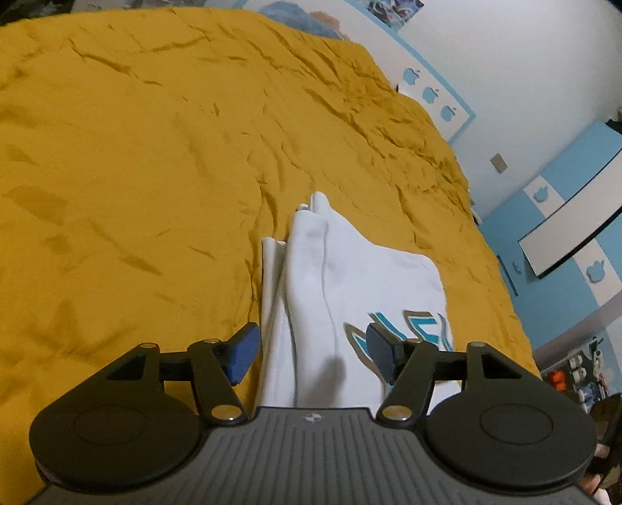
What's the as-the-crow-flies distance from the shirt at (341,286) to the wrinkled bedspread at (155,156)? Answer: 20.1 cm
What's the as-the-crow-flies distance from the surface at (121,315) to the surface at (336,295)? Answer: 15.4 cm
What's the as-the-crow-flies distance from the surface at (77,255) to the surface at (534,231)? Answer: 227.5 cm
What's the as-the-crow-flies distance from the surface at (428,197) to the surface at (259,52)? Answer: 66.3 cm
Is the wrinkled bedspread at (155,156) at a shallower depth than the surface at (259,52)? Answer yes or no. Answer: Yes
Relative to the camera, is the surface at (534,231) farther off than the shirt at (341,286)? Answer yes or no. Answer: Yes
